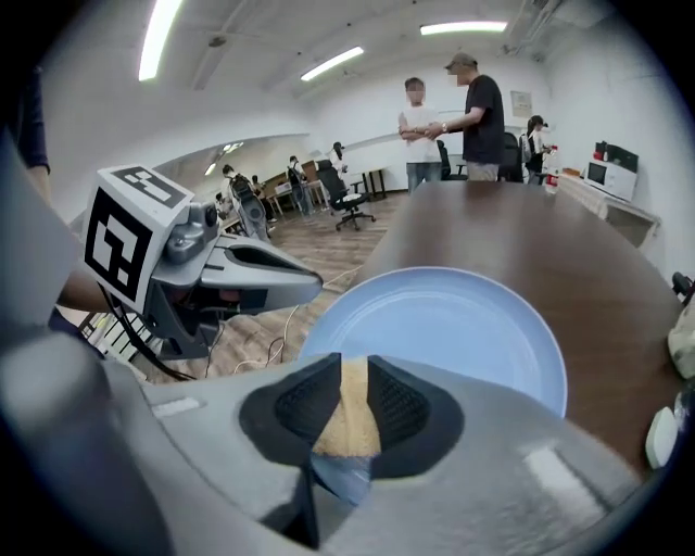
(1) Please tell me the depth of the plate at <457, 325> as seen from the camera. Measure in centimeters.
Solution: I'd estimate 16.8 centimetres.
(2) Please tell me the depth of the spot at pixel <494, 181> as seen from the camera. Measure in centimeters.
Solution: I'd estimate 67.1 centimetres.
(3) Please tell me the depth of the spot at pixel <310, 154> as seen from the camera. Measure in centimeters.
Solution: I'd estimate 420.4 centimetres.
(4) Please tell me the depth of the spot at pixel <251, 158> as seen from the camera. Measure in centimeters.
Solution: I'd estimate 382.1 centimetres.
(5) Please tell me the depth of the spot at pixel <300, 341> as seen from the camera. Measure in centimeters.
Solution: I'd estimate 112.1 centimetres.
